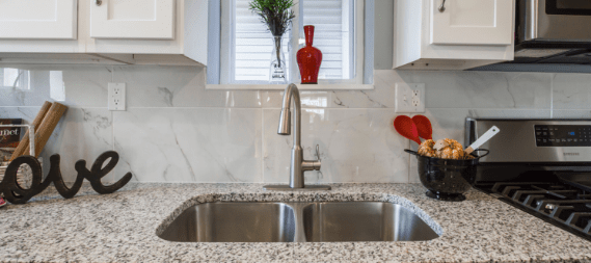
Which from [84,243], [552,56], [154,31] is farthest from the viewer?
[552,56]

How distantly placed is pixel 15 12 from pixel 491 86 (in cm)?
166

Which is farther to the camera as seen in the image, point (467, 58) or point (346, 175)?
point (346, 175)

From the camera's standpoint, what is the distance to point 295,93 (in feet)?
3.92

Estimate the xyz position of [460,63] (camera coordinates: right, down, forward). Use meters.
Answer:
(0.63, -0.26, 1.32)

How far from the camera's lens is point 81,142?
4.47 feet

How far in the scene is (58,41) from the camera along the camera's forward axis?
3.49 feet

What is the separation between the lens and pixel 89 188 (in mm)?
1268

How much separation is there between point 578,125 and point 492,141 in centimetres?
36

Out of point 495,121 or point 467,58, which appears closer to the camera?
point 467,58

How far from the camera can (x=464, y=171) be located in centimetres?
106

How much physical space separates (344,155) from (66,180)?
3.62 feet

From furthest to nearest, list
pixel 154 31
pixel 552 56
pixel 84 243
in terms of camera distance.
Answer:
pixel 552 56 > pixel 154 31 > pixel 84 243

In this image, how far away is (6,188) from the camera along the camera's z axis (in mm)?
985

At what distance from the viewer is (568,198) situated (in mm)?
1117

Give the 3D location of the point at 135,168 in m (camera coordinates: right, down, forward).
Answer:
(-0.63, 0.15, 1.37)

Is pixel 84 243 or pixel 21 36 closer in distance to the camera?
pixel 84 243

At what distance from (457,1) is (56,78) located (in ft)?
4.77

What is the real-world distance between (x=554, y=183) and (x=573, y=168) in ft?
0.32

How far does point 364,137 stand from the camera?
137cm

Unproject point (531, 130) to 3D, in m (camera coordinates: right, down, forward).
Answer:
(0.90, 0.00, 1.32)

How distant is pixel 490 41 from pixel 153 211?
1122 mm

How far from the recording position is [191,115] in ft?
4.46
